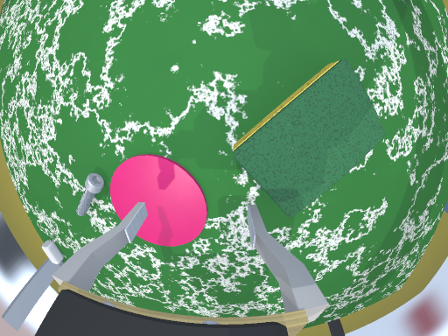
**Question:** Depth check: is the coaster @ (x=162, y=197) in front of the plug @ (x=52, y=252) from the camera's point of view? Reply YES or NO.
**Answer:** YES

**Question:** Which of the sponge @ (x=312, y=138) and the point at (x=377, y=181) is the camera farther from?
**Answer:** The point at (x=377, y=181) is farther.

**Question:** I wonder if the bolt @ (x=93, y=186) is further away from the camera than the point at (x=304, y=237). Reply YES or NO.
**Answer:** NO

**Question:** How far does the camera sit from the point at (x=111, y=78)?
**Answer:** Looks like 0.119 meters.

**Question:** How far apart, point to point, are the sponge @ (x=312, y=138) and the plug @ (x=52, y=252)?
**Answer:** 0.405 meters or so.

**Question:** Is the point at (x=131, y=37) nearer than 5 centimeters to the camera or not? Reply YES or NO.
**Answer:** NO

